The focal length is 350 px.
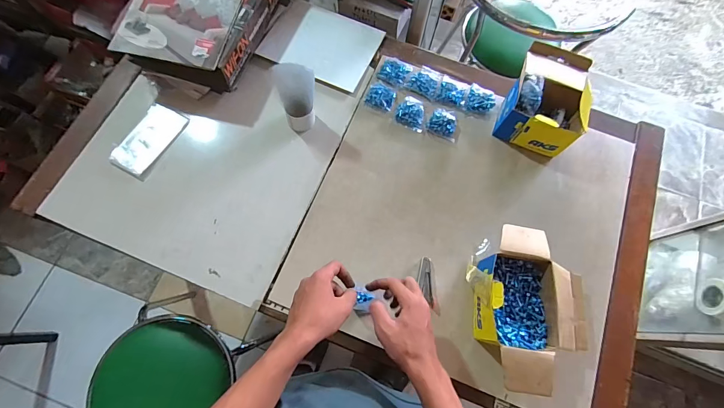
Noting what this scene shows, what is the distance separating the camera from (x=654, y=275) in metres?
1.263

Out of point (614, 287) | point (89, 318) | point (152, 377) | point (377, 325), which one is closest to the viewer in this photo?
point (377, 325)

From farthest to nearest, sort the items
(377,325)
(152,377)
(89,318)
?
1. (89,318)
2. (152,377)
3. (377,325)

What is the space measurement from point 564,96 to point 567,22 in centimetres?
189.4

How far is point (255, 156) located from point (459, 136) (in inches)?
17.43

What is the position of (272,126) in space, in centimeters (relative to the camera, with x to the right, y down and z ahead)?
(-19.3, -16.6, 75.7)

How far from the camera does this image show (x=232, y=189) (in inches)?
28.19

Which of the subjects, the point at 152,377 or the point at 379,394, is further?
the point at 152,377

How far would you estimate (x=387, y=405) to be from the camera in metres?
0.471

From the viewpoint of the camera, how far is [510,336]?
56.4 cm

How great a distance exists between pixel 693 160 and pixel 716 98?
2.272ft

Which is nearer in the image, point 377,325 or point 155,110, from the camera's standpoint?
point 377,325

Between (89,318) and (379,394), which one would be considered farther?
(89,318)

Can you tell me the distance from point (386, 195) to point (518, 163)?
11.60 inches

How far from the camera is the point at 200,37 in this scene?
0.696m

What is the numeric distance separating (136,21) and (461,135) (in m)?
0.700

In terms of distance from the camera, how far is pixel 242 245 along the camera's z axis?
2.238ft

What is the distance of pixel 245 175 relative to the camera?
2.397ft

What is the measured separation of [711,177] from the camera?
1.626m

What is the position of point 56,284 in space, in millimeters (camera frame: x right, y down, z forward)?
(-1188, 312, 1373)

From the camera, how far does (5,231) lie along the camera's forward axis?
144.1cm

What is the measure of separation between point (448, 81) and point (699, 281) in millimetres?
992

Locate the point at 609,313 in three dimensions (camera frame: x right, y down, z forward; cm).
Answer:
(47.5, 21.0, 67.7)
